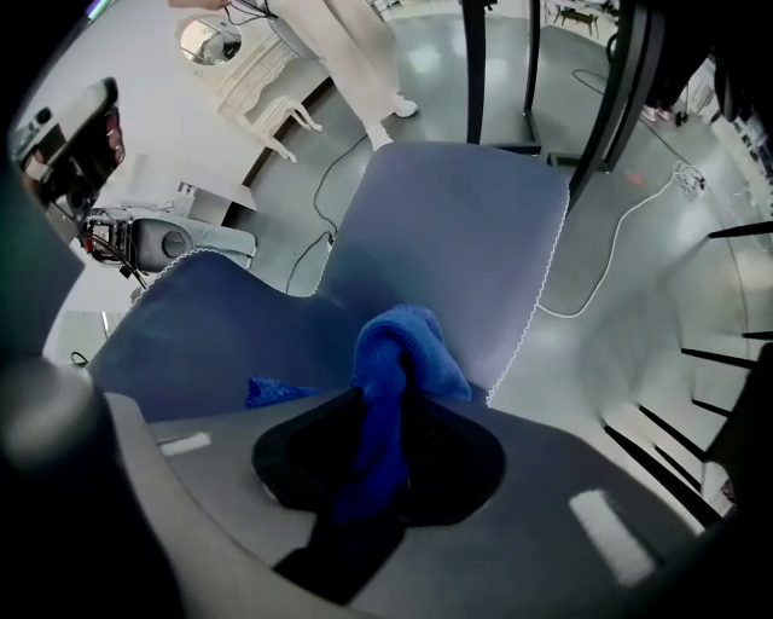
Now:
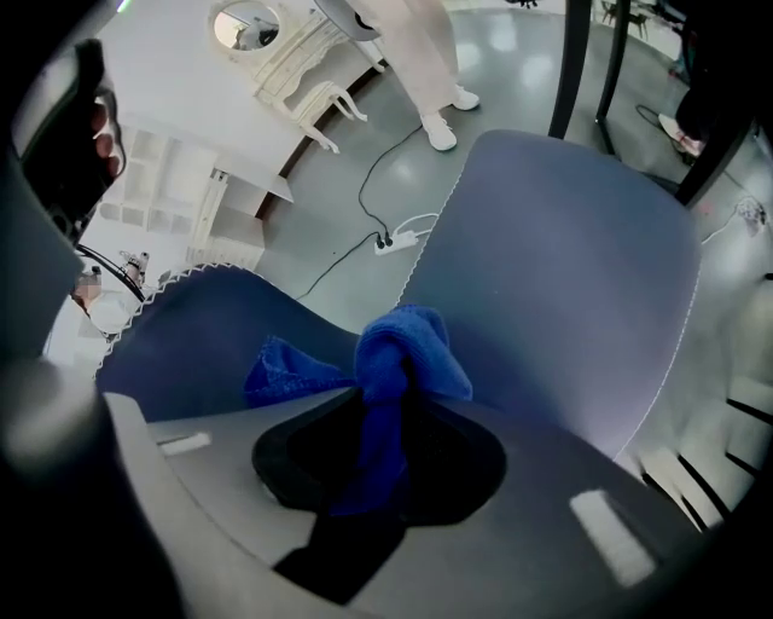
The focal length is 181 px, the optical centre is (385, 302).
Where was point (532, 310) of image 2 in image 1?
[395, 259]
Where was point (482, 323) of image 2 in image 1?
[367, 274]
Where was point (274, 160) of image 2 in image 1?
[237, 171]
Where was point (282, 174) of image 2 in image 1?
[245, 183]
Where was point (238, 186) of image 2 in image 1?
[205, 198]
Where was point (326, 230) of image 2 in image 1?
[287, 233]
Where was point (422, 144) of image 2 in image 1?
[368, 150]
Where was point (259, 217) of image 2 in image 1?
[225, 225]
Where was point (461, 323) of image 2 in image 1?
[356, 276]
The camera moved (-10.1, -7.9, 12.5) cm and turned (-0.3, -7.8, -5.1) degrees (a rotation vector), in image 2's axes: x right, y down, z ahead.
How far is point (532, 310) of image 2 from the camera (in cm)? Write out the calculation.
Match in image 1: (395, 259)
Lens distortion: too large to triangulate
Depth ≈ 17.5 cm
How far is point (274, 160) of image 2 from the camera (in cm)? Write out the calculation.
Match in image 1: (237, 171)
Lens distortion: too large to triangulate
Depth ≈ 144.5 cm
